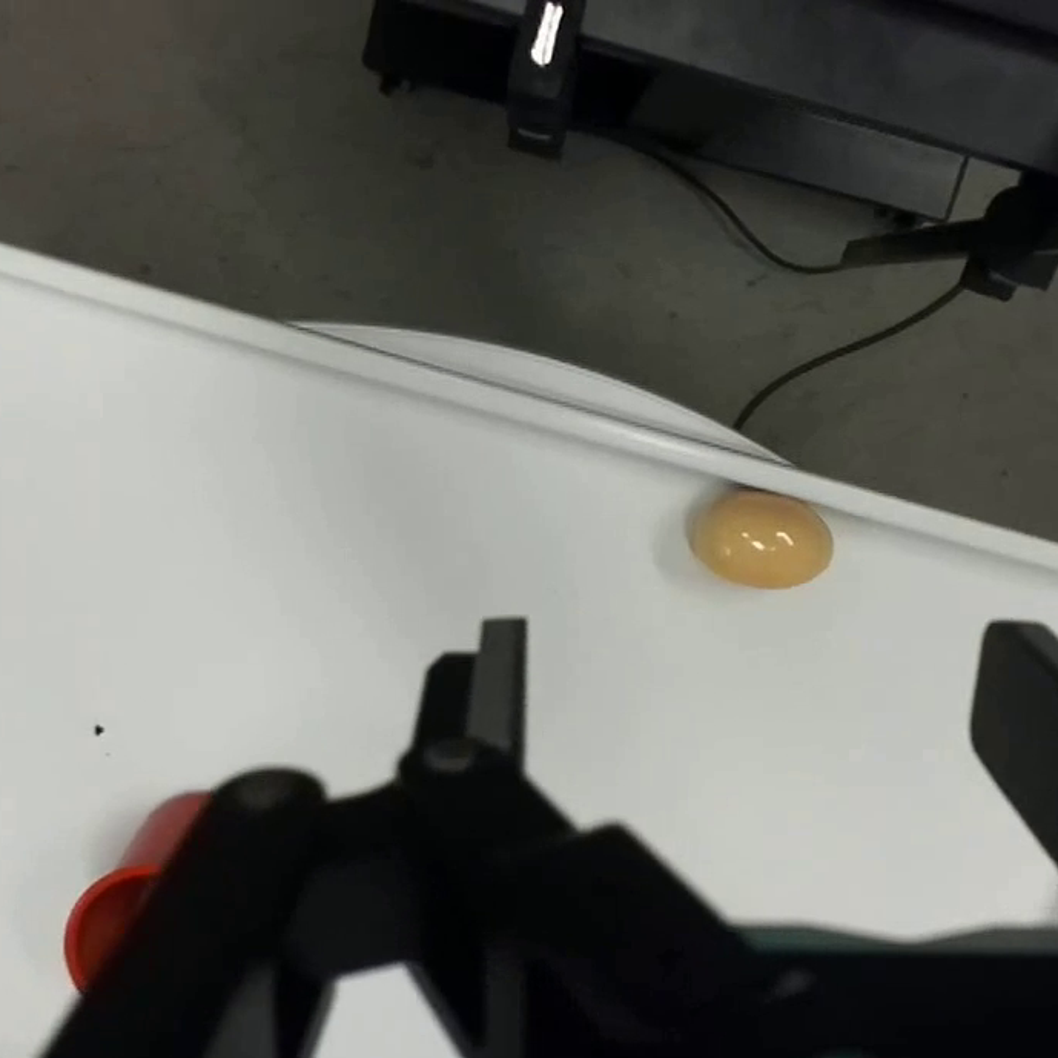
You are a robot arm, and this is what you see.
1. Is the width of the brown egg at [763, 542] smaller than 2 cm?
no
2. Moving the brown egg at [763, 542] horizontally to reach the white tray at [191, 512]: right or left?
left
